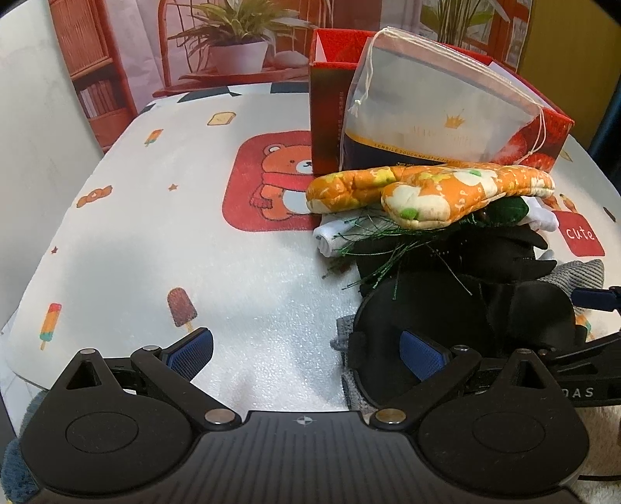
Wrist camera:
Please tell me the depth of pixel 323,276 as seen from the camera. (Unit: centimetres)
22.8 cm.

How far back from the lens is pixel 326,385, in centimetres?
17.8 cm.

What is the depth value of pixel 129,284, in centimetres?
22.8 cm.

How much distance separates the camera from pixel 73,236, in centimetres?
26.7 cm.

